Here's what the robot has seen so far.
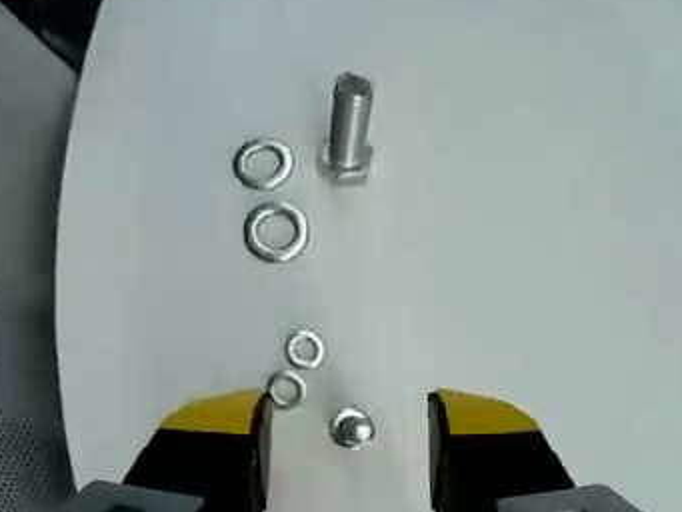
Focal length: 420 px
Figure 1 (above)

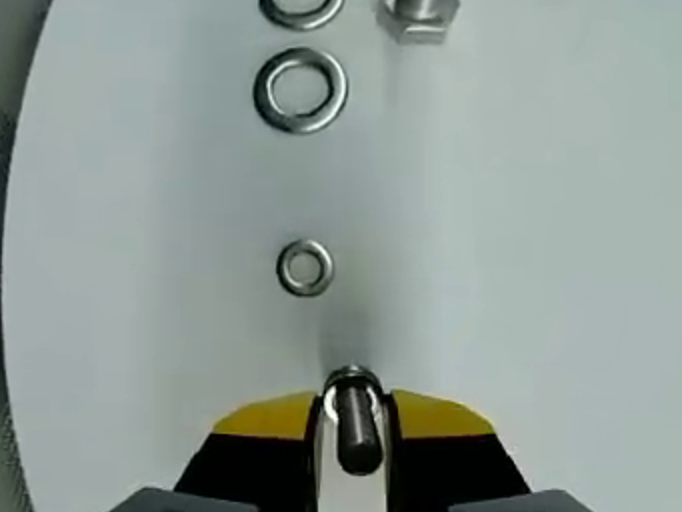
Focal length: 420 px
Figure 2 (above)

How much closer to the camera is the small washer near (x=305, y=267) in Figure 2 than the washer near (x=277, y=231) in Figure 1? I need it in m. 0.089 metres
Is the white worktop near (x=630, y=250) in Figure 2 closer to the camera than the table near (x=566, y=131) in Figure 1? yes
